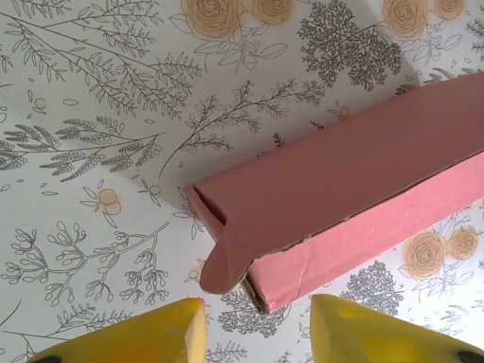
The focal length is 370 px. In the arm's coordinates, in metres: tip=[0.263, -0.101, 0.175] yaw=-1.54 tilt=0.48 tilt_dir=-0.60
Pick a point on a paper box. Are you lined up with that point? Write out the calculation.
Paper box: at (367, 193)
Where the gripper would land: (228, 272)
Gap right in the picture ≈ 0.056 m
Gap up in the picture ≈ 0.024 m
Picture right, in the arm's axes = (cos(yaw), sin(yaw)) = (cos(-1.54), sin(-1.54)) = (0.031, -1.000)
Picture up, in the arm's axes = (-sin(yaw), cos(yaw)) = (1.000, 0.031)
Move = gap right * picture right + gap up * picture up = 0.056 * (0.031, -1.000) + 0.024 * (1.000, 0.031) = (0.026, -0.055) m
Goal = tip + move = (0.263, -0.101) + (0.026, -0.055) = (0.289, -0.156) m
Length of the move = sqrt(0.026^2 + (-0.055)^2) = 0.061 m
Lined up (within 0.02 m)? 0.061 >= 0.02, so no
